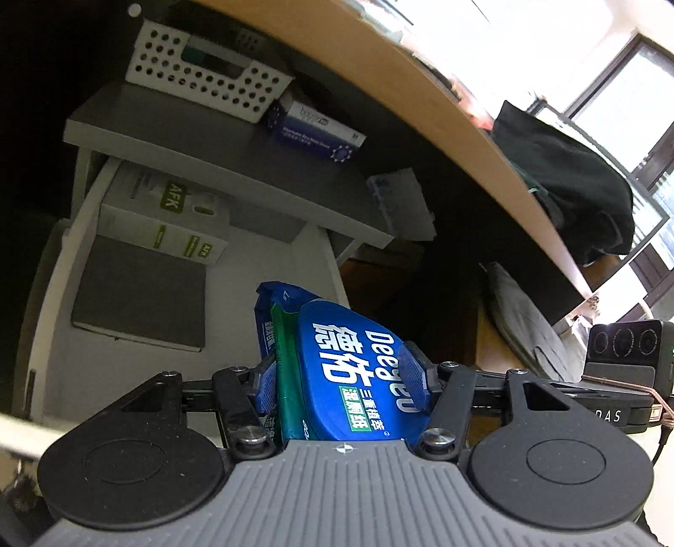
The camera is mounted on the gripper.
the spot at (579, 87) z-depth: 1399 millimeters
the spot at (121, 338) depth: 255 millimeters
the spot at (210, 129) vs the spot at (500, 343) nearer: the spot at (210, 129)
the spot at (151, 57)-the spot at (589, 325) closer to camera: the spot at (151, 57)
